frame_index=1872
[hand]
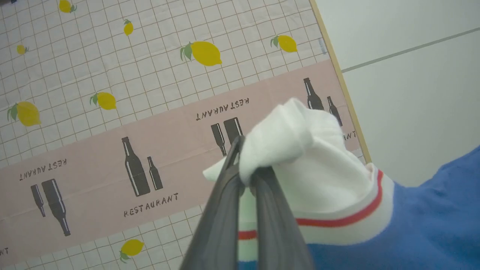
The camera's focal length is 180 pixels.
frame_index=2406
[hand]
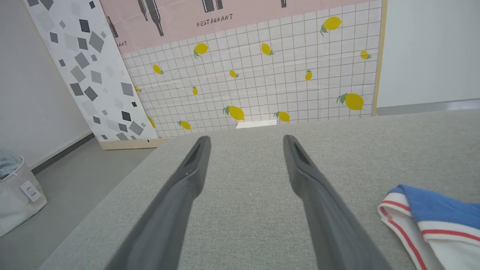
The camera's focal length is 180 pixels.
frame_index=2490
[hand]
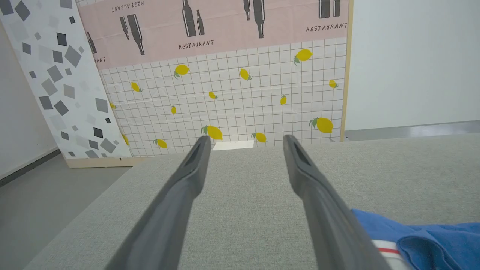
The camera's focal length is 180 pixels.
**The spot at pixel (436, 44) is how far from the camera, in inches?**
35.9

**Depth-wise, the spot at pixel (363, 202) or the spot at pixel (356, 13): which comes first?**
spot at pixel (363, 202)

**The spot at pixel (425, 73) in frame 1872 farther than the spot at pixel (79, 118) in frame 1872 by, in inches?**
10.3

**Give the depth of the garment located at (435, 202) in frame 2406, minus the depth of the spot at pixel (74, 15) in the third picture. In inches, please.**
-26.9

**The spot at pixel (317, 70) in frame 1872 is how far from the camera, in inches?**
23.6

